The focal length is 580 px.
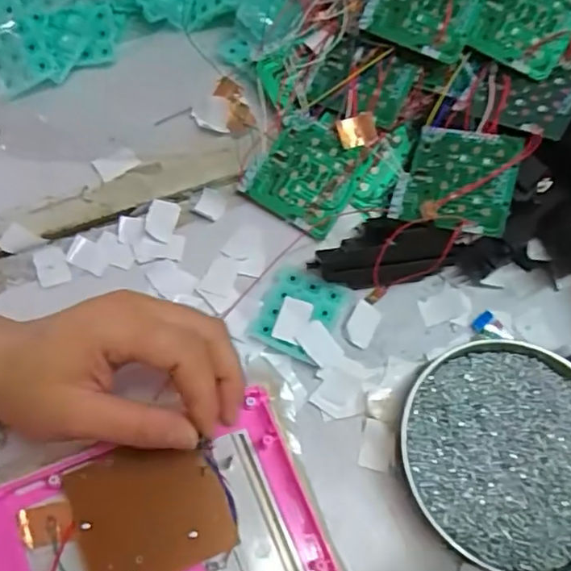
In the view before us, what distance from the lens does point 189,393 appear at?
265 millimetres

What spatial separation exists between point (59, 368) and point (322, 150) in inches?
9.68

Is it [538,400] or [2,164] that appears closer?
[538,400]

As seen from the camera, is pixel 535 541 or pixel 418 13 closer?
pixel 535 541

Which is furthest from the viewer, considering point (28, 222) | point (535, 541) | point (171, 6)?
point (171, 6)

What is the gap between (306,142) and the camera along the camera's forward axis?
423mm

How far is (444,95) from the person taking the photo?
418mm

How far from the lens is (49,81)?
44.0 centimetres

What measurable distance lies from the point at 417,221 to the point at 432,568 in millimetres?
211

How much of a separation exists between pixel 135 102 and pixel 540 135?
0.961ft

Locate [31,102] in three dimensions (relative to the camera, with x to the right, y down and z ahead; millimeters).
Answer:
(-191, -138, 439)

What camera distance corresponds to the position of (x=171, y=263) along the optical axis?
1.314 ft

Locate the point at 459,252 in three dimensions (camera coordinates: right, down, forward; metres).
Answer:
(0.117, -0.022, 0.395)

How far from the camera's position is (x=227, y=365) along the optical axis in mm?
288

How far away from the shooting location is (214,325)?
0.955 ft

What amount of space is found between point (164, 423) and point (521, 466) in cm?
21.3

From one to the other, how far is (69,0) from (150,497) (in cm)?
35.4

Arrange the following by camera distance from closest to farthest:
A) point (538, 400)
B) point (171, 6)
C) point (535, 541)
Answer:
point (535, 541)
point (538, 400)
point (171, 6)

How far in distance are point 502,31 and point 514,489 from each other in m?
0.307

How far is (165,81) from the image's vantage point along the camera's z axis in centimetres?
45.7

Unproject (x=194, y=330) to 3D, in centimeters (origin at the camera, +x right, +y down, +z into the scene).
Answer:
(-4.4, 2.2, 28.0)

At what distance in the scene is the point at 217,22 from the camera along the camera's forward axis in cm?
48.6

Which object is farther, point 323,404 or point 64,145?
point 64,145
